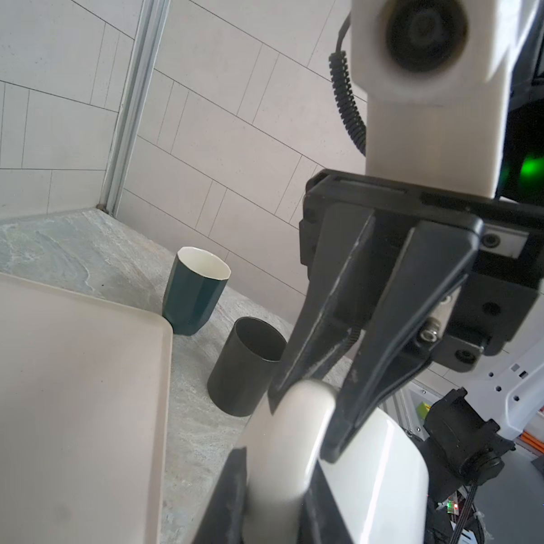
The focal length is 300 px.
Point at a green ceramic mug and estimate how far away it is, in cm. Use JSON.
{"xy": [198, 273], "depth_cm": 41.4}
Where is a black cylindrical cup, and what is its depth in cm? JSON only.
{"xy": [244, 369], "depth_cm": 37.4}
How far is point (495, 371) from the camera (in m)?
0.38
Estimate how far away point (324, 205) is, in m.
0.14
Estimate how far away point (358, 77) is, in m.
0.10
